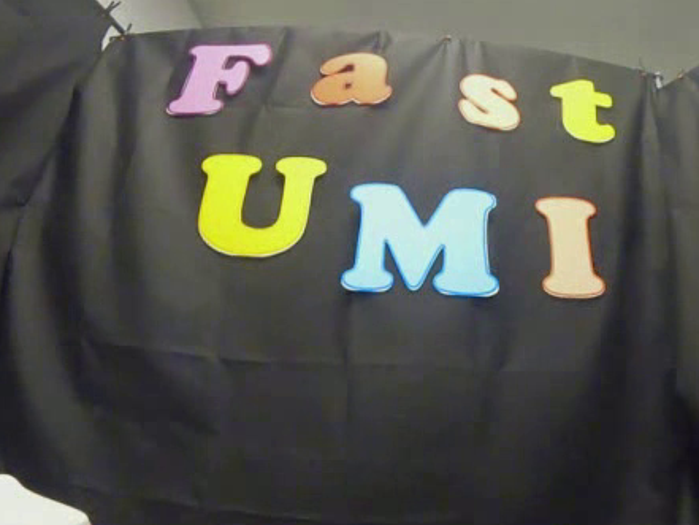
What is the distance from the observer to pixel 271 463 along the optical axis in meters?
1.06

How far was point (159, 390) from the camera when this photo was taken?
44.62 inches

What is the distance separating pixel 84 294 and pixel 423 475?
3.193 feet

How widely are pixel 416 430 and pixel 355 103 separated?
3.529 feet

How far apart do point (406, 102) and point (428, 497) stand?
1252mm

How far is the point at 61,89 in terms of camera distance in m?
1.45

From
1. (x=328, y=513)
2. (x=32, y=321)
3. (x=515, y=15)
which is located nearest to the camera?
(x=328, y=513)

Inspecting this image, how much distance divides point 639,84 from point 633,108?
0.17 metres

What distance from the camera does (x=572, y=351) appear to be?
116.0cm

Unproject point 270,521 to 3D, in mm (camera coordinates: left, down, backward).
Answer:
(199, 642, -1010)

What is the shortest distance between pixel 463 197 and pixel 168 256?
0.78 metres

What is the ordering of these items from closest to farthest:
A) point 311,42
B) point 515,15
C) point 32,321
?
1. point 32,321
2. point 311,42
3. point 515,15

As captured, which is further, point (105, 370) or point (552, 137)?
point (552, 137)

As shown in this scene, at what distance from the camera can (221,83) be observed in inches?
61.39

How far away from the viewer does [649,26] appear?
2.29 metres

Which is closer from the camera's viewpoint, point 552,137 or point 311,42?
point 552,137

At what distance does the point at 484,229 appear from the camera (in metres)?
1.30

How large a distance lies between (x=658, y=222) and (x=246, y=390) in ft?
3.94

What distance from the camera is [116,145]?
1.42 meters

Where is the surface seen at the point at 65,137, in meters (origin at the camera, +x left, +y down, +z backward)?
(0.898, -0.471, -1.414)

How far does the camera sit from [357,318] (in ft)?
3.94

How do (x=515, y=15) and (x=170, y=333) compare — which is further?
(x=515, y=15)

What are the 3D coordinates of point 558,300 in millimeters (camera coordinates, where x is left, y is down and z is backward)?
(-518, 101, -1215)
